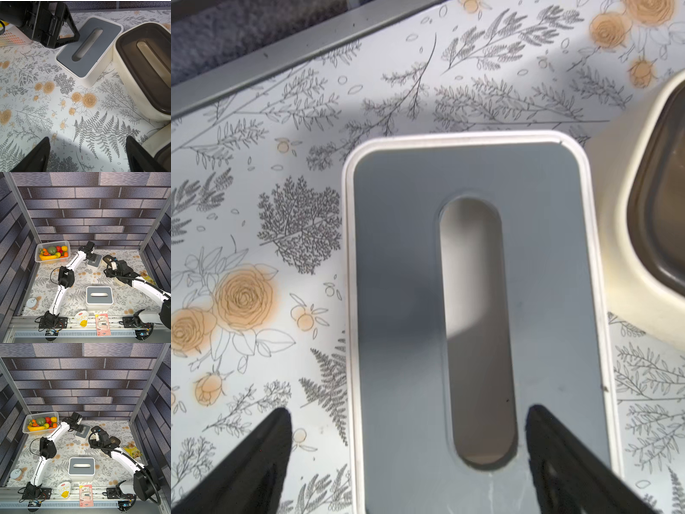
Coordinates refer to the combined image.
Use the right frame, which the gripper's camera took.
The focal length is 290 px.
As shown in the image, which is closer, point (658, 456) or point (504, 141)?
point (504, 141)

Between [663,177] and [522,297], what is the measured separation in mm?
85

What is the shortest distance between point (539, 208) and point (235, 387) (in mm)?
210

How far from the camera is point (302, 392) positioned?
18.2 centimetres

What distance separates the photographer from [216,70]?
0.682ft

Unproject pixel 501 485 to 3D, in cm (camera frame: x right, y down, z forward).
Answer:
(3.3, 9.8, 13.6)

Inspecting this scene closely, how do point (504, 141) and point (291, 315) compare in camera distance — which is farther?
point (291, 315)

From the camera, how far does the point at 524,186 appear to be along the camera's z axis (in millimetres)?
152

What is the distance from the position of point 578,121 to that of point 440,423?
0.695 ft

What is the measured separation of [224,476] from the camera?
0.215 feet

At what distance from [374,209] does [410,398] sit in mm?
87

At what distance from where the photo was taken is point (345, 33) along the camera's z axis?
0.219 meters

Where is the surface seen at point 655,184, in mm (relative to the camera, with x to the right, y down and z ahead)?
(107, -32, 146)

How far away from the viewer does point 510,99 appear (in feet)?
0.708

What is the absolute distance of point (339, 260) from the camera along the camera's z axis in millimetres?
193

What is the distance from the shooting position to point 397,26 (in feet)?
0.697

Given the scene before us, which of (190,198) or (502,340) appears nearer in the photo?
(502,340)
